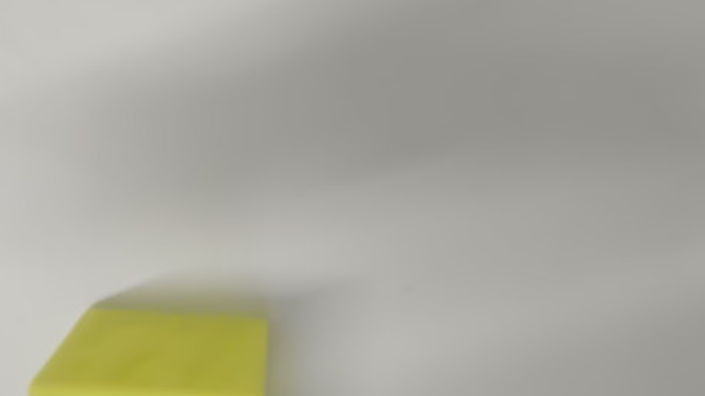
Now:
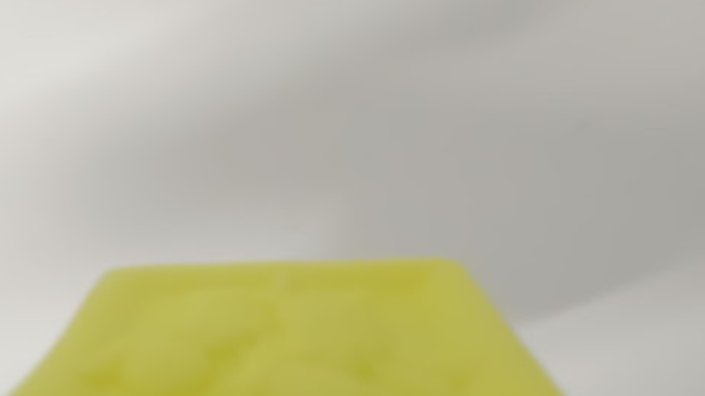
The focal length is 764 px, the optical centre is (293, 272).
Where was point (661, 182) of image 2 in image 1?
[469, 339]
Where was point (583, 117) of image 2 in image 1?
[409, 285]
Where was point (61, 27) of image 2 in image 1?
out of view
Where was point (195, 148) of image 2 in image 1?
[102, 283]
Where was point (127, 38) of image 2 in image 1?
[52, 196]
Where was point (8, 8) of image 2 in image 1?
out of view
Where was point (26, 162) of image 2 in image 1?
out of view
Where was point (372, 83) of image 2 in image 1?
[246, 246]
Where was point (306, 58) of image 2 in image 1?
[194, 223]
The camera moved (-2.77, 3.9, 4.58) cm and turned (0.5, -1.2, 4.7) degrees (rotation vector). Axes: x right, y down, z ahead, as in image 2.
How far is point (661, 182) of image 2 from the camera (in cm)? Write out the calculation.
In image 1: (469, 339)
Lens distortion: small
Corrected for the turn = (469, 339) rotated by (-0.5, 1.2, -4.7) degrees = (491, 331)
Shift in x = 491 − 661 = -170 px
Pixels from centre = 491 − 293 = 198 px
Depth = (focal length × move right − pixels from centre × move ahead) / shift = (764 × (-2.77) − 198 × 4.58) / (-170) = (-2116.28 − 906.84) / (-170) = -3023.12 / (-170) = 17.8 cm
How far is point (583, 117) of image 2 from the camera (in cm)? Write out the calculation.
In image 1: (409, 285)
Lens distortion: small
Corrected for the turn = (409, 285) rotated by (-0.5, 1.2, -4.7) degrees = (426, 281)
Shift in y = 281 − 117 = 164 px
Pixels from centre = 281 − 272 = 9 px
Depth = (focal length × move down − pixels from centre × move ahead) / shift = (764 × 3.9 − 9 × 4.58) / 164 = (2979.6 − 41.22) / 164 = 2938.38 / 164 = 17.9 cm
